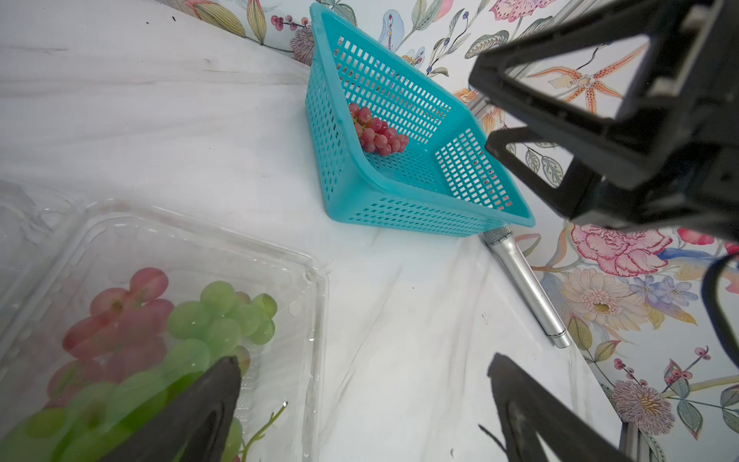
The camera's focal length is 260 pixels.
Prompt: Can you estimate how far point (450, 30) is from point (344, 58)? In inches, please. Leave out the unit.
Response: 10.8

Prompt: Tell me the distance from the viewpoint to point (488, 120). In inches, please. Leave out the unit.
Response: 27.6

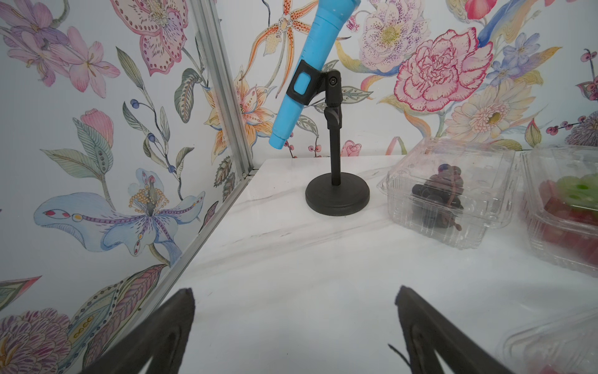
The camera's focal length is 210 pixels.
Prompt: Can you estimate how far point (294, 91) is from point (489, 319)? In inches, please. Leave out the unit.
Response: 12.1

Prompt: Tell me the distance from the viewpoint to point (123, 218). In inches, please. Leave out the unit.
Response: 11.6

